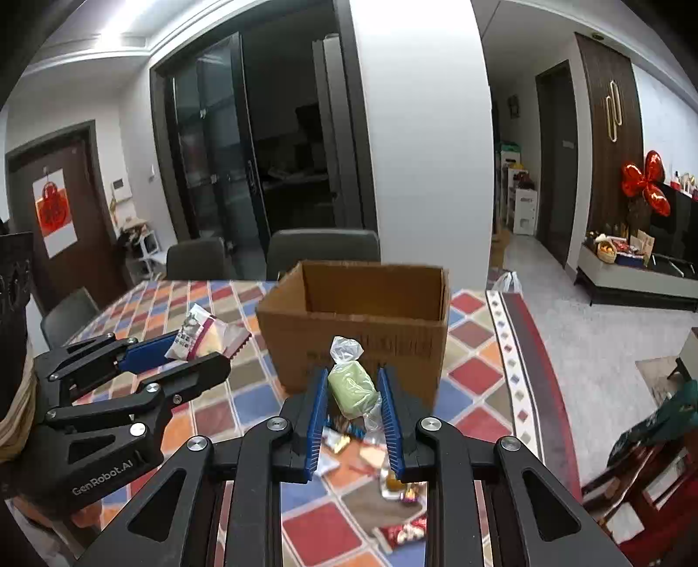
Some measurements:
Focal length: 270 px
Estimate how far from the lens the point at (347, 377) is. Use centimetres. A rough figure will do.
11

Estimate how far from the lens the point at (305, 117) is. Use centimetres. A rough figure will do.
207

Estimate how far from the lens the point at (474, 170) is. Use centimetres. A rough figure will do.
106

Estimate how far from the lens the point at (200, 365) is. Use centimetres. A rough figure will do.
11

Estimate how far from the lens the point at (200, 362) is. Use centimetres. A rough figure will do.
12

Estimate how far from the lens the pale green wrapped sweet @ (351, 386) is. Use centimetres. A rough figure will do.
11

